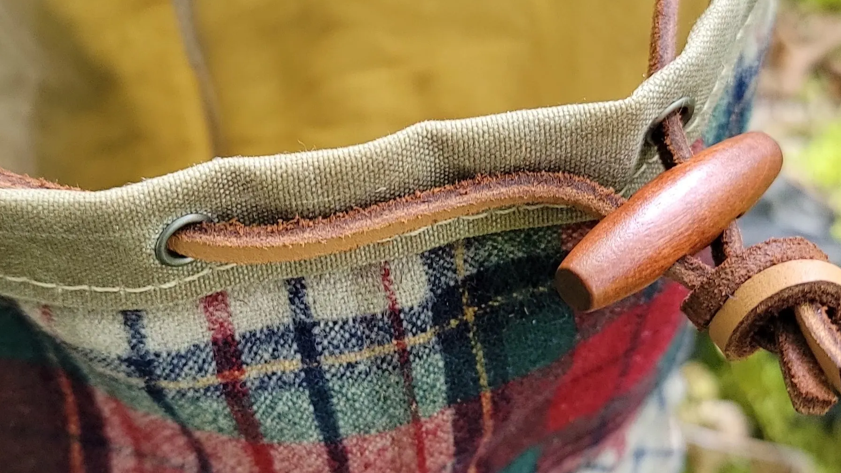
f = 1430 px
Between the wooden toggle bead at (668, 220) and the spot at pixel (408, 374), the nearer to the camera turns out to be the wooden toggle bead at (668, 220).
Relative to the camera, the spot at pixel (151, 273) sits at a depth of 0.245 m.
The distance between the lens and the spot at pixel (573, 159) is 0.249 m.
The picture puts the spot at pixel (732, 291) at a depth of 0.233 m.
